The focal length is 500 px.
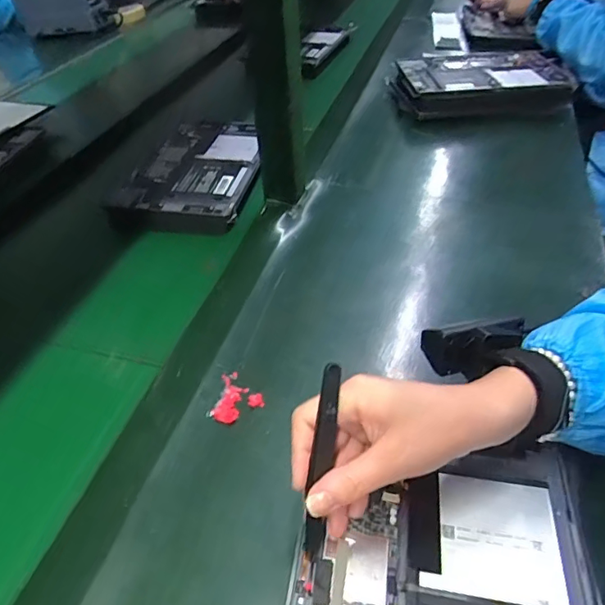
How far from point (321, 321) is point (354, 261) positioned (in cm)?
10.1

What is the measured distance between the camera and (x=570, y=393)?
30.6 centimetres

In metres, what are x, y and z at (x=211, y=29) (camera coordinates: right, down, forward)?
(-0.255, -0.760, 1.407)

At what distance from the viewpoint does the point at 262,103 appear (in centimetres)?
54.2

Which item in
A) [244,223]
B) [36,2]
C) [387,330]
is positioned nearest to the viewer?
[387,330]

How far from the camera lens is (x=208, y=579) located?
324 millimetres

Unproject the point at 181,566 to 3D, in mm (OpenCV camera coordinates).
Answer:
(-79, 172, 328)

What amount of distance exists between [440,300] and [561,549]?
25.6cm

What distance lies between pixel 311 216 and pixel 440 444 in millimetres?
388

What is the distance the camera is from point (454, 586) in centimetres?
29.3

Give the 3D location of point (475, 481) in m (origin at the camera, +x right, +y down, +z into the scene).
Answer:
(0.116, 0.120, 0.339)

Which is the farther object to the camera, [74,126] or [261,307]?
[74,126]

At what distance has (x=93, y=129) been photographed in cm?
164.2

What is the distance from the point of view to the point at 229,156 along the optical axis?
711 mm

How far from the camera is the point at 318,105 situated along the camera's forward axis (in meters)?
1.070

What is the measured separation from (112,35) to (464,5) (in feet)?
3.042

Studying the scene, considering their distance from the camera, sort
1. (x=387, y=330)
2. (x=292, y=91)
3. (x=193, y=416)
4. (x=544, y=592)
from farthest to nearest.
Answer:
(x=292, y=91) > (x=387, y=330) > (x=193, y=416) > (x=544, y=592)

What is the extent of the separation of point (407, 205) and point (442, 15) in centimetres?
84.7

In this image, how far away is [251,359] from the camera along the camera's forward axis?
1.491 ft

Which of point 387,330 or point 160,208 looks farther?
point 160,208

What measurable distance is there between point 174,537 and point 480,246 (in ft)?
1.436

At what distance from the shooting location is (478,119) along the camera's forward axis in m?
0.802
